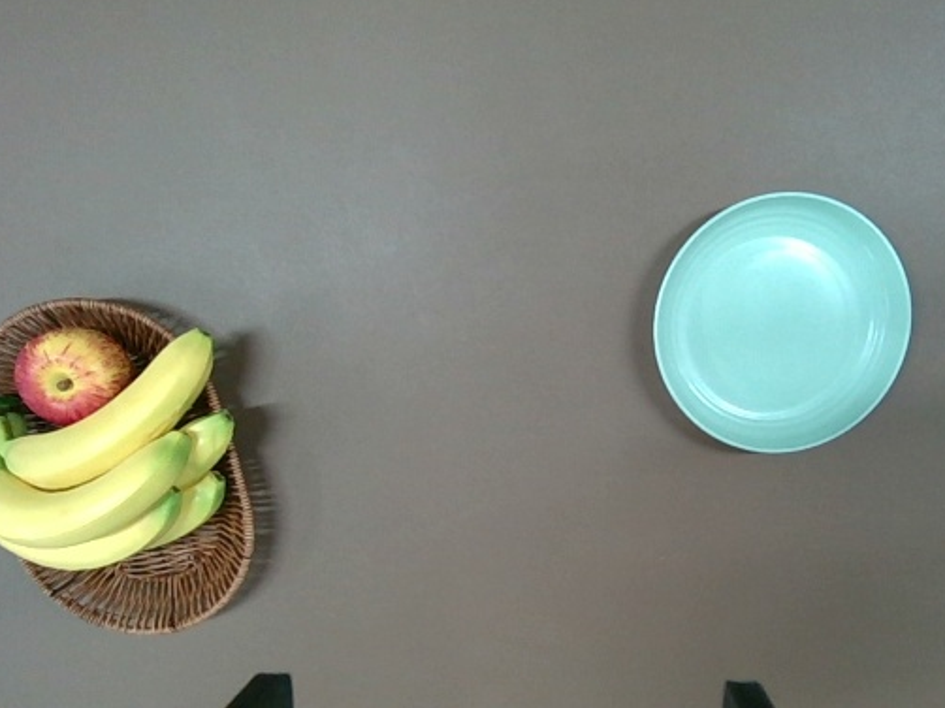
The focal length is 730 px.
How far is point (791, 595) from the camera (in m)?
0.64
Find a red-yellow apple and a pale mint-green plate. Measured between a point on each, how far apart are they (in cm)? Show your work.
Red-yellow apple: pixel (70, 371), depth ≈ 52.8 cm
Pale mint-green plate: pixel (782, 315), depth ≈ 57.8 cm
Gap in the image plane ≈ 53.6 cm
Depth gap = 57.8 - 52.8 = 5.0 cm
Straight-line distance = √(gap in the image plane² + depth gap²) = √(53.6² + 5.0²) = 53.8 cm
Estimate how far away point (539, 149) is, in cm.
55.5
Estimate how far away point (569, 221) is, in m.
0.57
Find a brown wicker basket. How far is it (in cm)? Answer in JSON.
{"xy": [170, 588], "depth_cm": 62.2}
